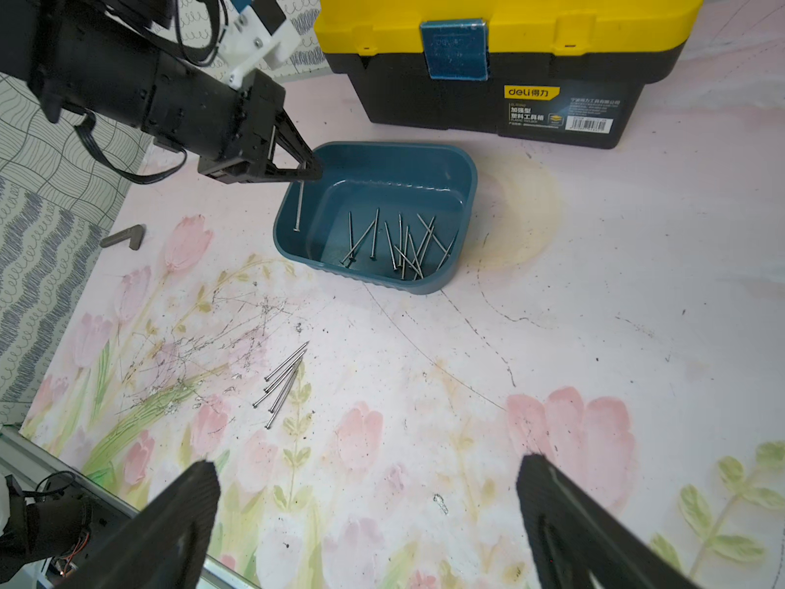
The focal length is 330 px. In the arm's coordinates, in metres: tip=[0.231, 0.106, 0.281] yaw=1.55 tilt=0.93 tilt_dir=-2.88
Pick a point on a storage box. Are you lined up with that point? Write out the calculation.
Storage box: at (465, 175)
Going straight down, the gripper lands at: (459, 453)
Gap right in the picture ≈ 0.040 m
Gap up in the picture ≈ 0.271 m
Picture right, in the arm's axes = (cos(yaw), sin(yaw)) = (cos(1.55), sin(1.55)) = (0.021, 1.000)
Picture up, in the arm's axes = (-sin(yaw), cos(yaw)) = (-1.000, 0.021)
Move = gap right × picture right + gap up × picture up = 0.040 × (0.021, 1.000) + 0.271 × (-1.000, 0.021) = (-0.270, 0.046) m
Target = tip + move = (0.231, 0.106) + (-0.270, 0.046) = (-0.039, 0.152) m
Length of the move = √((-0.270)² + 0.046²) = 0.274 m
Lined up (within 0.02 m)? 0.274 ≥ 0.02, so no
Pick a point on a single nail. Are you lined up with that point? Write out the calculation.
Single nail: at (300, 204)
Going straight down, the gripper lands at: (459, 453)
Gap right in the picture ≈ -0.182 m
Gap up in the picture ≈ 0.292 m
Picture right, in the arm's axes = (cos(yaw), sin(yaw)) = (cos(1.55), sin(1.55)) = (0.021, 1.000)
Picture up, in the arm's axes = (-sin(yaw), cos(yaw)) = (-1.000, 0.021)
Move = gap right × picture right + gap up × picture up = -0.182 × (0.021, 1.000) + 0.292 × (-1.000, 0.021) = (-0.296, -0.176) m
Target = tip + move = (0.231, 0.106) + (-0.296, -0.176) = (-0.065, -0.070) m
Length of the move = √((-0.296)² + (-0.176)²) = 0.344 m
Lined up (within 0.02 m)? 0.344 ≥ 0.02, so no
